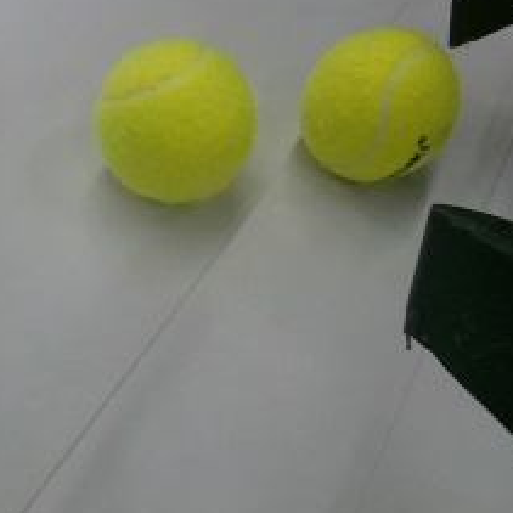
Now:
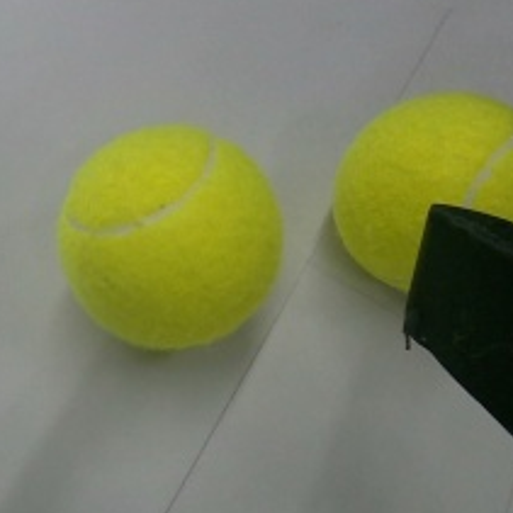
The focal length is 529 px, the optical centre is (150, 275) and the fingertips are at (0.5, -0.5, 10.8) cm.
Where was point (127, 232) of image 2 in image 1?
[145, 94]
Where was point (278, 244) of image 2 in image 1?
[250, 116]
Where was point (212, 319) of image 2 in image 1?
[203, 160]
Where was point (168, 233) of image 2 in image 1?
[172, 92]
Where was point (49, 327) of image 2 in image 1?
[84, 199]
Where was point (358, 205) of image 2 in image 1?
[314, 106]
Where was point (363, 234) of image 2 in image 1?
[317, 128]
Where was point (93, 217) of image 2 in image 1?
[121, 89]
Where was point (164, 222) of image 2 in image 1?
[170, 86]
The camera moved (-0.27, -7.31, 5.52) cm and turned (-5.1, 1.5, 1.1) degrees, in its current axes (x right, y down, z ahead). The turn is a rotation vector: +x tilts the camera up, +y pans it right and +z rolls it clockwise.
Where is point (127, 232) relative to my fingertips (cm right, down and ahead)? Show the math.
In image 1: (145, 94)
Lens distortion: small
Corrected for the turn = (145, 94) rotated by (5.1, -1.5, -1.1) degrees = (127, 40)
Shift in y = 40 − 232 = -192 px
Pixels from centre = 40 − 275 = -235 px
Depth = (focal length × move down − pixels from centre × move ahead) / shift = (529 × (-7.31) − (-235) × 5.52) / (-192) = (-3866.99 − (-1297.2)) / (-192) = -2569.79 / (-192) = 13.4 cm
Right of the camera = (x − centre x) × depth / focal length = (127 − 150) × 13.4 / 529 = -0.6 cm
Down from the camera = (y − centre y) × depth / focal length = (232 − 275) × 13.4 / 529 = -1.1 cm
Offset = (right, down, depth) − fingertips = (-0.6, -1.1, 13.4) − (0.5, -0.5, 10.8) = (-1.1, -0.6, 2.6) cm
Between the fingers? no
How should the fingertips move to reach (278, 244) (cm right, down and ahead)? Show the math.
In image 1: (250, 116)
Lens distortion: small
Corrected for the turn = (250, 116) rotated by (5.1, -1.5, -1.1) degrees = (235, 62)
Shift in y = 62 − 244 = -182 px
Pixels from centre = 62 − 275 = -213 px
Depth = (focal length × move down − pixels from centre × move ahead) / shift = (529 × (-7.31) − (-213) × 5.52) / (-182) = (-3866.99 − (-1175.76)) / (-182) = -2691.23 / (-182) = 14.8 cm
Right of the camera = (x − centre x) × depth / focal length = (278 − 150) × 14.8 / 529 = 3.6 cm
Down from the camera = (y − centre y) × depth / focal length = (244 − 275) × 14.8 / 529 = -0.9 cm
Offset = (right, down, depth) − fingertips = (3.6, -0.9, 14.8) − (0.5, -0.5, 10.8) = (3.1, -0.4, 4.0) cm
Between the fingers? no
